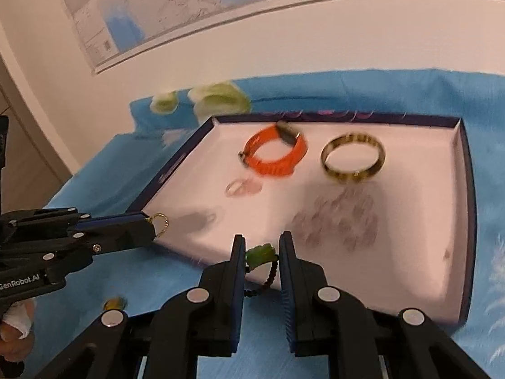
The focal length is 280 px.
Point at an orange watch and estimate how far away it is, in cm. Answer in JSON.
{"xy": [282, 132], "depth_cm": 29.9}
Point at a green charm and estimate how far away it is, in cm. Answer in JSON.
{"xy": [262, 254], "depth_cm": 12.9}
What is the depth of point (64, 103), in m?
0.805
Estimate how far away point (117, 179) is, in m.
0.382
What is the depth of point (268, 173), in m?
0.269
